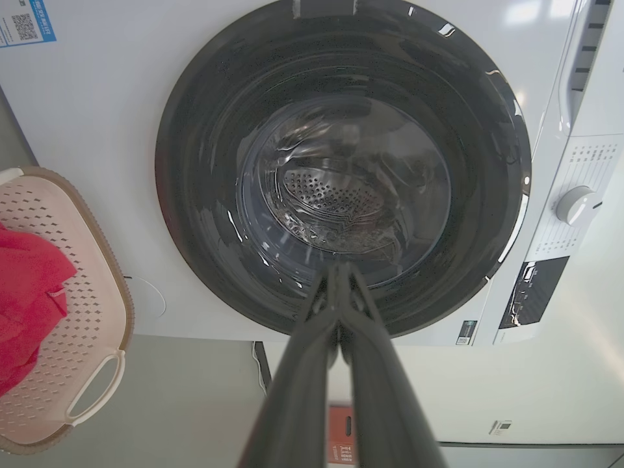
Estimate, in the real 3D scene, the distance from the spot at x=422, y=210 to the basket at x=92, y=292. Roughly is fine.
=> Best guess: 20 inches.
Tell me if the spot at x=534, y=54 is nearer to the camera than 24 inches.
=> yes
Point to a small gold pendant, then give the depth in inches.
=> I can't tell, because I don't see any small gold pendant.
